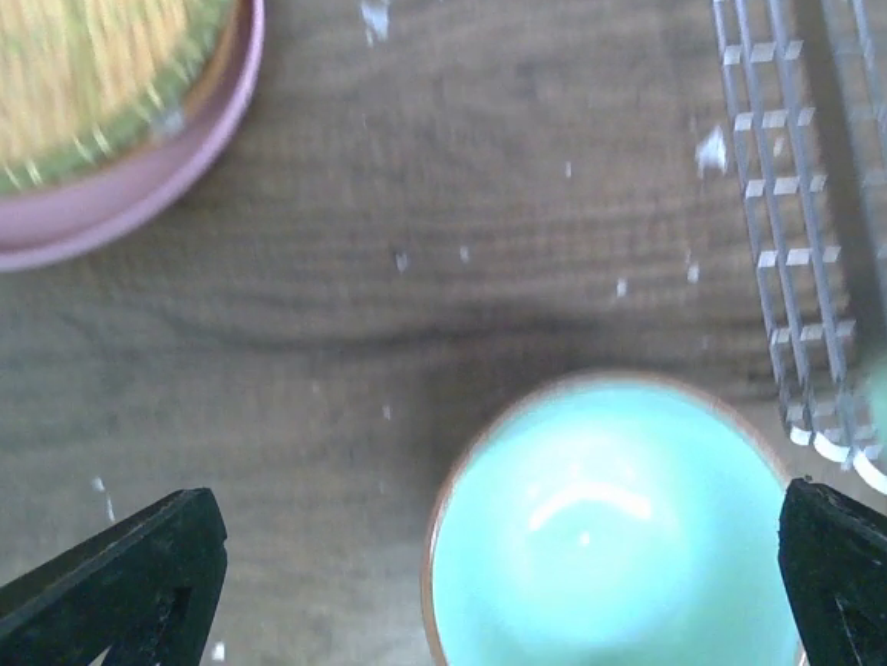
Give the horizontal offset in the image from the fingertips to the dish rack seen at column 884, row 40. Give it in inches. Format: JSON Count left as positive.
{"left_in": -7.3}

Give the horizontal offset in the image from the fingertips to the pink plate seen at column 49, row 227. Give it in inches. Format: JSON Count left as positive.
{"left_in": 6.3}

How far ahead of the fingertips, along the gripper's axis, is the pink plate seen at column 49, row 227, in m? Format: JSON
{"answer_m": 0.132}

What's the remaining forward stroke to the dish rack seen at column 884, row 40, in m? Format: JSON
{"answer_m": 0.243}

